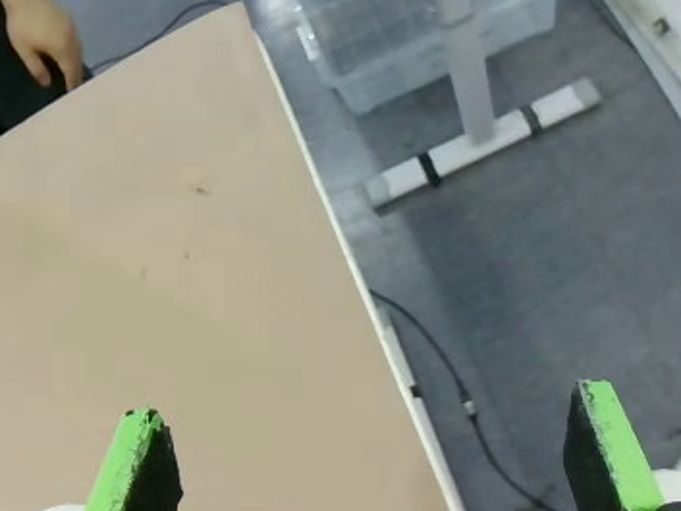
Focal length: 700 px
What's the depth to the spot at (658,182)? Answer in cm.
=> 143.4 cm
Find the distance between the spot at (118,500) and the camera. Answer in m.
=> 0.103 m
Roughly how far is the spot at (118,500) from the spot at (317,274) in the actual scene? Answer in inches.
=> 11.4 in
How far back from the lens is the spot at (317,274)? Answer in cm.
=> 39.1 cm
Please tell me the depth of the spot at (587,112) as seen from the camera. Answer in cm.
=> 151.9 cm
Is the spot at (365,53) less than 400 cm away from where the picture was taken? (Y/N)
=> Y
